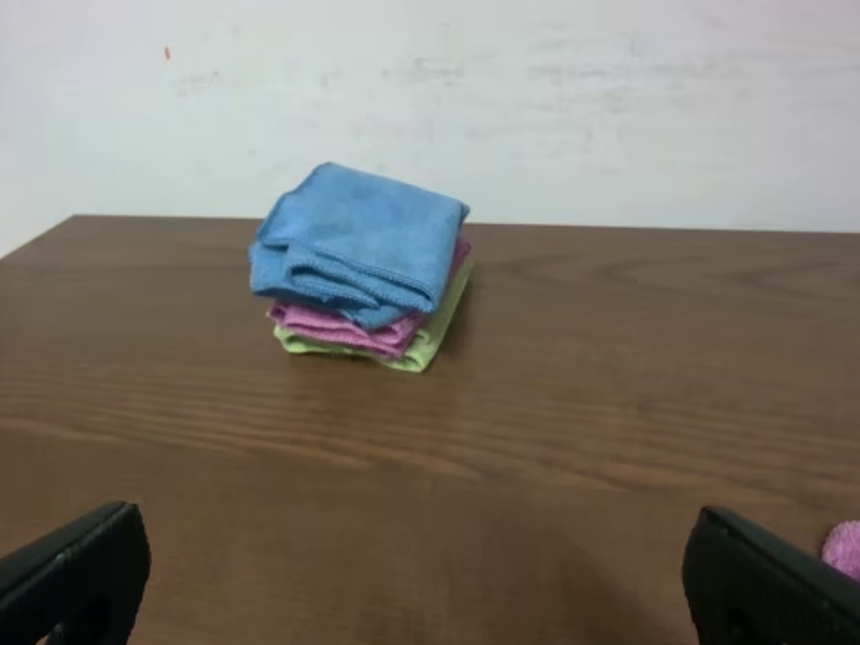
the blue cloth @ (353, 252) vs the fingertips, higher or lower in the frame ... Higher.
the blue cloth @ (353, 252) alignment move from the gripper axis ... Left 0.04 metres; down 0.05 metres.
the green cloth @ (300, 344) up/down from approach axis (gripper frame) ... Down 0.13 metres.
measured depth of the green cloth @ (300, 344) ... 0.43 metres.
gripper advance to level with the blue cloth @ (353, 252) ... 0.29 metres.
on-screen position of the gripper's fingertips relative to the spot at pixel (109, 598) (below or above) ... Above.
